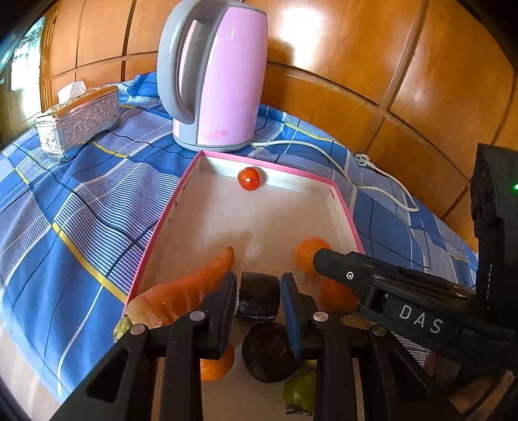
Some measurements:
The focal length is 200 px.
If a sonar at the camera pinged, whose echo would come back last, the dark wrinkled fruit located at column 270, row 361 or the red cherry tomato located at column 249, row 177?
a) the red cherry tomato
b) the dark wrinkled fruit
a
Picture a shutter sliding up over the image from the bottom. Which gets covered first: the red cherry tomato located at column 249, row 177 or the green fruit located at column 299, row 388?
a) the red cherry tomato
b) the green fruit
b
